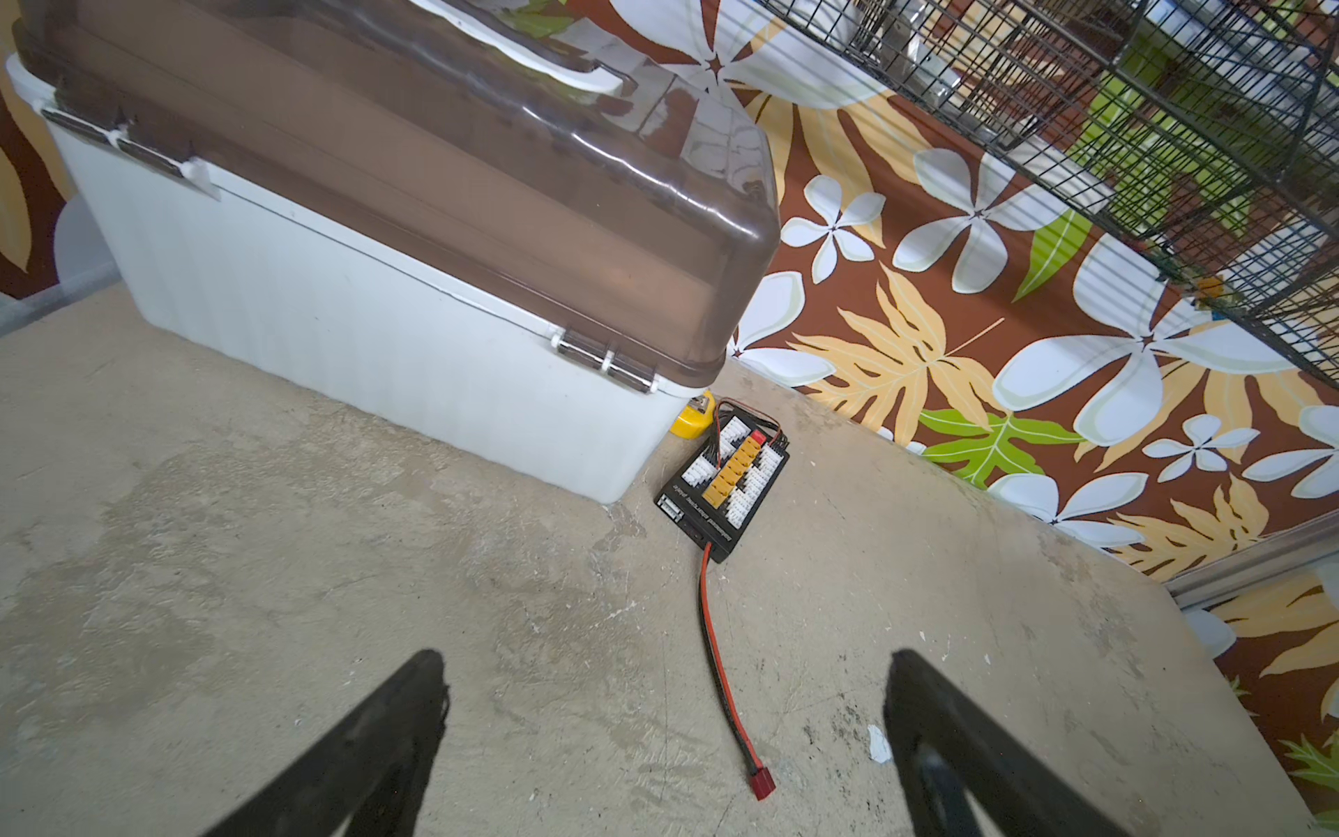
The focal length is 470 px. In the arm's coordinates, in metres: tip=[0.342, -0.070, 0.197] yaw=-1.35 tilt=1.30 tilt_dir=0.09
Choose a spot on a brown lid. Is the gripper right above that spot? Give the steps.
Brown lid: at (447, 210)
Where the gripper would land: (488, 829)
Offset right in the picture ~ -0.093 m
Offset up in the picture ~ 0.175 m
Picture right, in the arm's axes = (cos(yaw), sin(yaw)) = (cos(-1.35), sin(-1.35)) = (0.219, -0.976)
Picture up, in the arm's axes = (-sin(yaw), cos(yaw)) = (0.976, 0.219)
Move = offset right * picture right + offset up * picture up = -0.093 * (0.219, -0.976) + 0.175 * (0.976, 0.219) = (0.150, 0.129) m
Target = tip + move = (0.342, -0.070) + (0.150, 0.129) = (0.492, 0.059) m
Length of the move = sqrt(0.150**2 + 0.129**2) = 0.198 m
Lined up (within 0.02 m)? 0.198 >= 0.02, so no
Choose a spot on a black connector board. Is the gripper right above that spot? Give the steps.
Black connector board: at (724, 485)
Where the gripper would land: (488, 829)
Offset right in the picture ~ 0.130 m
Offset up in the picture ~ 0.203 m
Picture right, in the arm's axes = (cos(yaw), sin(yaw)) = (cos(-1.35), sin(-1.35)) = (0.219, -0.976)
Picture up, in the arm's axes = (-sin(yaw), cos(yaw)) = (0.976, 0.219)
Move = offset right * picture right + offset up * picture up = 0.130 * (0.219, -0.976) + 0.203 * (0.976, 0.219) = (0.227, -0.082) m
Target = tip + move = (0.342, -0.070) + (0.227, -0.082) = (0.569, -0.152) m
Length of the move = sqrt(0.227**2 + (-0.082)**2) = 0.241 m
Lined up (within 0.02 m)? 0.241 >= 0.02, so no
